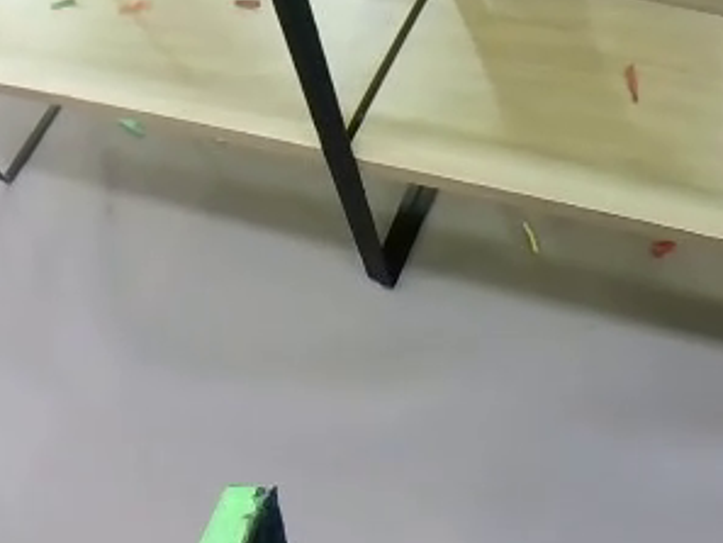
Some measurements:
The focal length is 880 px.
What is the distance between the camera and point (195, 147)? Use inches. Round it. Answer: About 31 in.
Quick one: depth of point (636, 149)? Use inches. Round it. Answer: Its depth is about 20 in.
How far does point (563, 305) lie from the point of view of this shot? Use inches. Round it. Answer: Close to 25 in.
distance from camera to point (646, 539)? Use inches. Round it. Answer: The camera is 21 in from point (646, 539).
